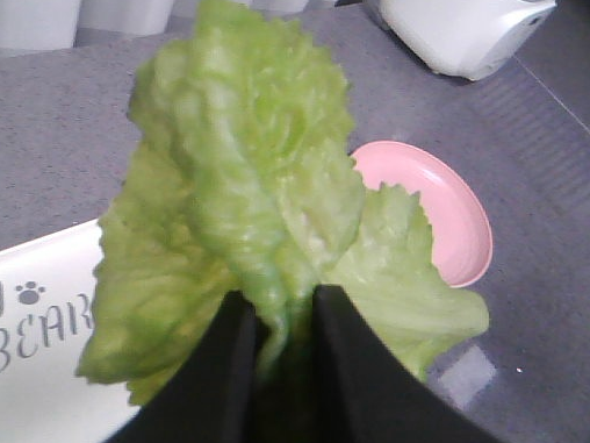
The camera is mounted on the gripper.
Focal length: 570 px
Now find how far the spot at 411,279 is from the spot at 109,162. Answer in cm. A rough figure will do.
46
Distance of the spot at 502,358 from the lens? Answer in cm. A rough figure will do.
62
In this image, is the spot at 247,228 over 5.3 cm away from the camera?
Yes.
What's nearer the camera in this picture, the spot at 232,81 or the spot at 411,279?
spot at 232,81
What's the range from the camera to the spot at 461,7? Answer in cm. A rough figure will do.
77
